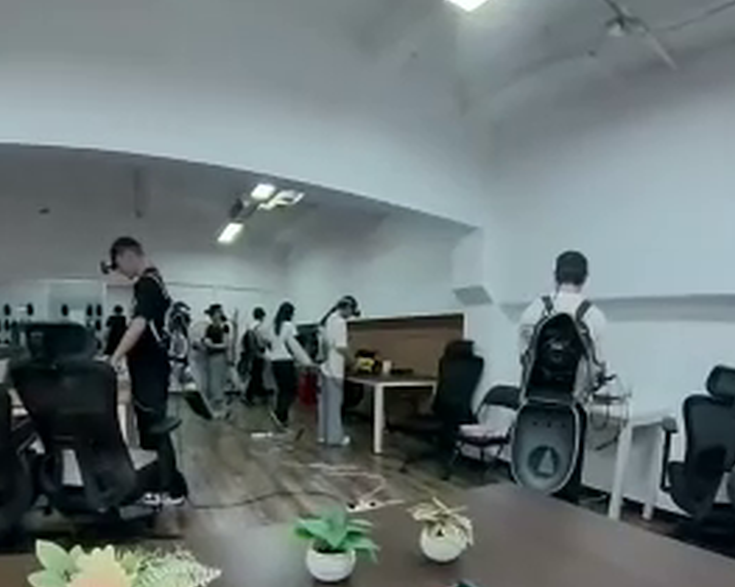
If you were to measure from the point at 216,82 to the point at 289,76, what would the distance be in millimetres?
486

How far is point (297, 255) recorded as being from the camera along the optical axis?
223.53 inches

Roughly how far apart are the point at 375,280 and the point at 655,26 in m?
3.65

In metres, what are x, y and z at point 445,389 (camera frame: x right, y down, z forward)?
(0.657, 0.805, 3.435)

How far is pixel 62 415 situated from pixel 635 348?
10.076ft

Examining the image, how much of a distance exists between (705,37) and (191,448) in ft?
16.50

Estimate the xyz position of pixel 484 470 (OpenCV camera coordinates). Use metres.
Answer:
(0.949, 1.427, 3.111)

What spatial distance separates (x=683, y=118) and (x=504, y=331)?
2002mm

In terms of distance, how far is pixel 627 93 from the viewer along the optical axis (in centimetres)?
251.6

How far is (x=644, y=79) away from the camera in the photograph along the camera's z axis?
2.41 metres

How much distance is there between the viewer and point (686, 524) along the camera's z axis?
1.69 metres

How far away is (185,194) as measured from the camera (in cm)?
509.9

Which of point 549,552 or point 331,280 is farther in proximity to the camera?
point 331,280

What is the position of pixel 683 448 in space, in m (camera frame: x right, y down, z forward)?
(1.848, 0.838, 1.940)

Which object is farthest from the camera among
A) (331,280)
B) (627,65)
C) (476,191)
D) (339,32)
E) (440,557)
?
(331,280)

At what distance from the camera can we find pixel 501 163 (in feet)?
11.29

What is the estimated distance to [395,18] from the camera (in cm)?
281.9

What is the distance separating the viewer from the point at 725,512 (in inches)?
52.49

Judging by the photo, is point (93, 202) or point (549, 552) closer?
point (549, 552)

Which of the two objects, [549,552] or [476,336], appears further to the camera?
[476,336]

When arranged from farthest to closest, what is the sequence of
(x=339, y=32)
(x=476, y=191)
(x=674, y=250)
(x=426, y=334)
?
(x=426, y=334), (x=476, y=191), (x=339, y=32), (x=674, y=250)

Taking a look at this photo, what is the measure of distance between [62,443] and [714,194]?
345.0cm

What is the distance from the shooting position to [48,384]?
55.22 inches
